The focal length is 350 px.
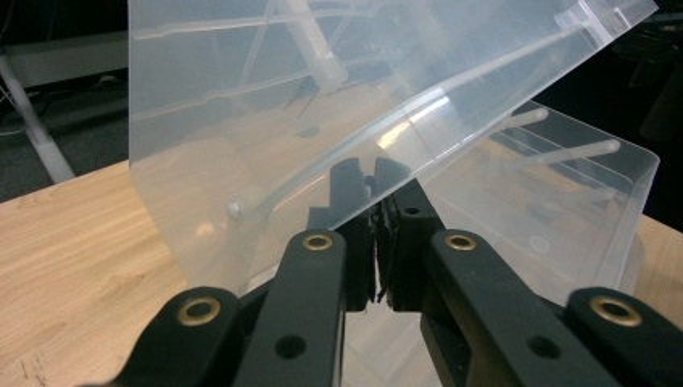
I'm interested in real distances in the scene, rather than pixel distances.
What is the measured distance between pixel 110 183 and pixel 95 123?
1.457 metres

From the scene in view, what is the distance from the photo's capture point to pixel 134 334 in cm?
28.8

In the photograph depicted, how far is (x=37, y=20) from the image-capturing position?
141.5 cm

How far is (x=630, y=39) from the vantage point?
249mm

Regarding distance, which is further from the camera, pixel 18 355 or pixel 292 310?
pixel 18 355

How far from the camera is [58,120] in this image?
155.1cm

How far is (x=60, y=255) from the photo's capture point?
33.3 cm

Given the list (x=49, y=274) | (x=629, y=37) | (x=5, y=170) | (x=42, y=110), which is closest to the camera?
(x=629, y=37)

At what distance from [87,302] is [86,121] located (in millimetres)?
1631

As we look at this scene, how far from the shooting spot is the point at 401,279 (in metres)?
0.089

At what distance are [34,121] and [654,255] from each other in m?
1.823

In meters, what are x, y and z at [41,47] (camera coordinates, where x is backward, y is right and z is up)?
(-1.264, -1.093, 0.531)

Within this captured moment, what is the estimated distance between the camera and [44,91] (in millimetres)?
1661

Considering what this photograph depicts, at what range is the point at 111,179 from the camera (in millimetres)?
418

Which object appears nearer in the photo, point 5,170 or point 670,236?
point 670,236

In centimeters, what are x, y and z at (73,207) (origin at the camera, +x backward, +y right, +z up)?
(-37.9, -29.3, -1.5)

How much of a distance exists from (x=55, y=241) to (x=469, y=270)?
1.361 feet

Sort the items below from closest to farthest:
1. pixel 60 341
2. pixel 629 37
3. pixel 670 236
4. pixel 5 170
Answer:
pixel 629 37, pixel 60 341, pixel 670 236, pixel 5 170

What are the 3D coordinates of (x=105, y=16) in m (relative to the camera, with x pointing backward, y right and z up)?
(-1.632, -1.111, 0.831)

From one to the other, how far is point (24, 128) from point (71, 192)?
4.848 feet

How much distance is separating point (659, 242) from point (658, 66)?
306 millimetres

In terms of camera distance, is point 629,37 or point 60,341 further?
point 60,341

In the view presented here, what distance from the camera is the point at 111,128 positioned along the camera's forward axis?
1558 millimetres
